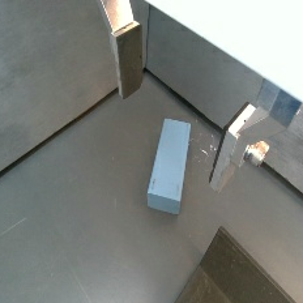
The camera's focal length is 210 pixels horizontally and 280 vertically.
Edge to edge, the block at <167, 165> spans 3.9 cm.
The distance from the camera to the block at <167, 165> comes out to 26.1 cm.
